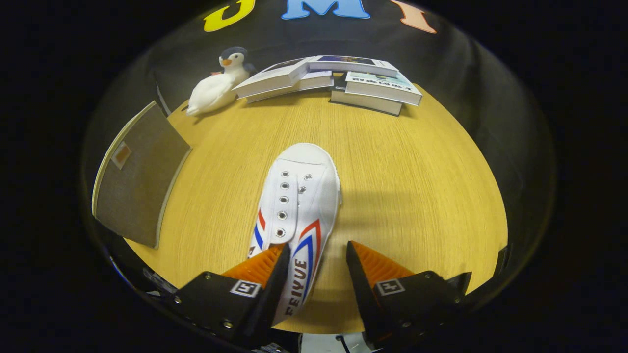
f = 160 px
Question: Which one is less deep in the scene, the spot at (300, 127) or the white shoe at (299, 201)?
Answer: the white shoe at (299, 201)

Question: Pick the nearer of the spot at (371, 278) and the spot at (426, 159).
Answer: the spot at (371, 278)

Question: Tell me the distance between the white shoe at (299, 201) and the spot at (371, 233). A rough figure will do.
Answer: about 102 millimetres

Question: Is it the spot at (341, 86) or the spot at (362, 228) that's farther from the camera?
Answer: the spot at (341, 86)

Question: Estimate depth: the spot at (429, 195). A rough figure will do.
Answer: about 203 millimetres

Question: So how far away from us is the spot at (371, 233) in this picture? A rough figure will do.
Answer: about 184 millimetres

